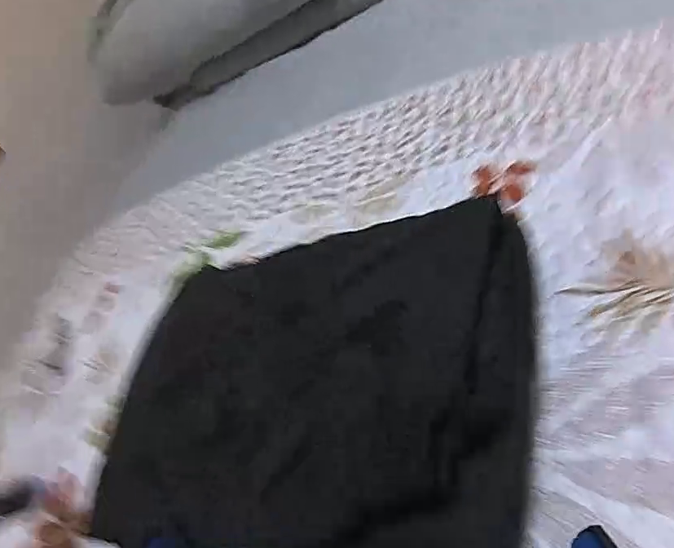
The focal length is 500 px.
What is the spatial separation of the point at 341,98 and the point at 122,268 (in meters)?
0.436

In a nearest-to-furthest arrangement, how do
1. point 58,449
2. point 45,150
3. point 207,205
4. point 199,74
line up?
point 58,449, point 207,205, point 199,74, point 45,150

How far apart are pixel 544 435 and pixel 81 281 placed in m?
0.927

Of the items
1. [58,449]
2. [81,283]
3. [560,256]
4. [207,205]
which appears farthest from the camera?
[81,283]

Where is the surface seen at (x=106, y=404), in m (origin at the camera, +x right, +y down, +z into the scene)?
(-0.277, 0.142, 0.538)

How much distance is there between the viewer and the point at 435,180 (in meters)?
0.438

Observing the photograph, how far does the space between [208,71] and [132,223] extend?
48.1cm

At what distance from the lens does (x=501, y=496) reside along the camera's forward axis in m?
0.198

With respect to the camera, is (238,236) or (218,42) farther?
(218,42)

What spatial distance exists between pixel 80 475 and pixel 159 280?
0.910 feet

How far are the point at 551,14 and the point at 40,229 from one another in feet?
5.387

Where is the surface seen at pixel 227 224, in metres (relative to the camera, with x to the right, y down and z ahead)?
(-0.138, -0.066, 0.628)

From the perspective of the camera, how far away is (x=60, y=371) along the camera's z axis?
0.704 meters

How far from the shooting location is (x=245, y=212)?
620 mm

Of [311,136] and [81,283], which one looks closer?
[311,136]

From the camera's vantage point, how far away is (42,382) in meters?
0.735

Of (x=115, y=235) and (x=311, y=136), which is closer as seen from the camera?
(x=311, y=136)

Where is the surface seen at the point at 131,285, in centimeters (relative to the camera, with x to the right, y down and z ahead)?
(-30.6, 0.5, 70.8)

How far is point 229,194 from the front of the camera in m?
0.687

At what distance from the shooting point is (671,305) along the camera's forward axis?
21.4cm

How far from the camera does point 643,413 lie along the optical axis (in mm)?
191

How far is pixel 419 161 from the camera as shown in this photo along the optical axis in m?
0.474

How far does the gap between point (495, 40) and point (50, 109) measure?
5.574 ft
